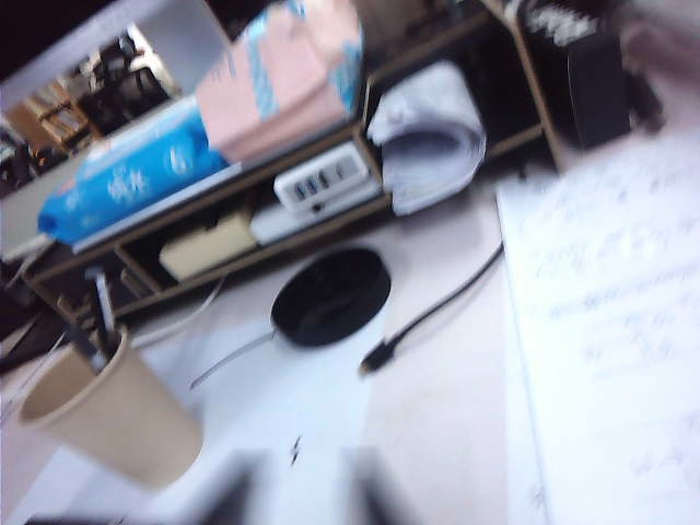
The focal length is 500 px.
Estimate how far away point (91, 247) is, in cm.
45.4
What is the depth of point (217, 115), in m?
0.371
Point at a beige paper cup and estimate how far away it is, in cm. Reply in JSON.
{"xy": [109, 417], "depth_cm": 28.9}
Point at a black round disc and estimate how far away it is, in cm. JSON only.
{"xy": [330, 295], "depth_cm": 40.6}
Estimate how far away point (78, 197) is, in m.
0.431
